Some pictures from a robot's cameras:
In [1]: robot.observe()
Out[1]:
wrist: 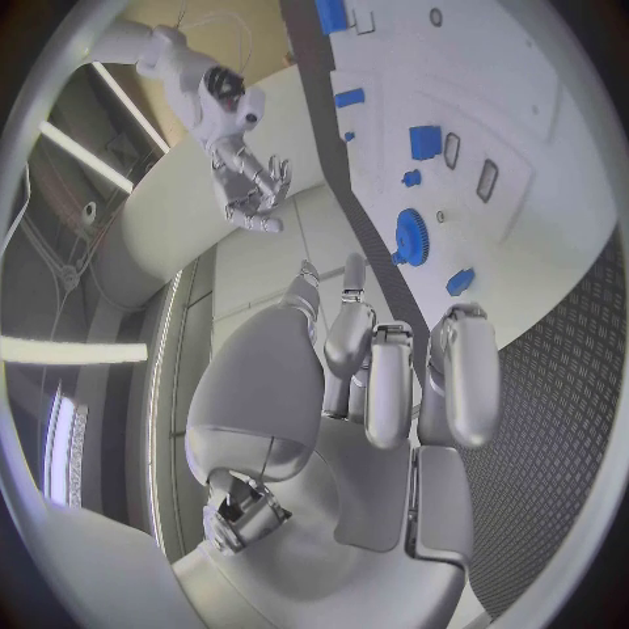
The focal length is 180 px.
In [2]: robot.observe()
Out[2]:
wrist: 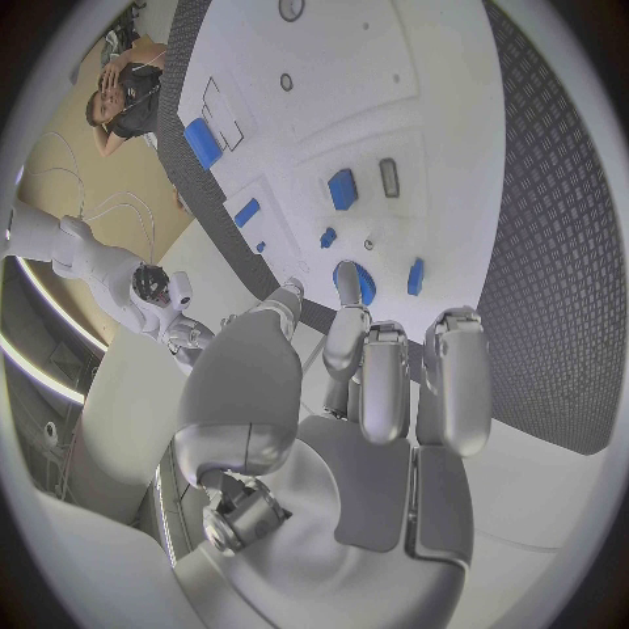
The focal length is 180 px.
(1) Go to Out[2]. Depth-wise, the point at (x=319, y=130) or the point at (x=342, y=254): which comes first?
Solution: point at (x=319, y=130)
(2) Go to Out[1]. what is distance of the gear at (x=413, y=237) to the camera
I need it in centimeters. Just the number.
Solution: 18.9
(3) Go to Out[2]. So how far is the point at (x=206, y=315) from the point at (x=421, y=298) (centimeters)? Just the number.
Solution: 145.9
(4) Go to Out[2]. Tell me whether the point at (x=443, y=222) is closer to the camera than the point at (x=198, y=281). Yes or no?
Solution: Yes
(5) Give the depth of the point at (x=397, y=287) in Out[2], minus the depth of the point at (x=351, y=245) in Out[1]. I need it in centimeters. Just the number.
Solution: -99.8
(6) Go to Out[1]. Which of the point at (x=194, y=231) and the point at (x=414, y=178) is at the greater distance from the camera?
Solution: point at (x=194, y=231)
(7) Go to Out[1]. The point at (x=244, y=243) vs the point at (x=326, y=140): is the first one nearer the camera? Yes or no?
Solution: No
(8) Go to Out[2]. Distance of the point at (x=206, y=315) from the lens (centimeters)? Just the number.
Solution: 124.3
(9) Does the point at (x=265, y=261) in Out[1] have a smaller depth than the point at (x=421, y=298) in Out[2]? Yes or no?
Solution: No
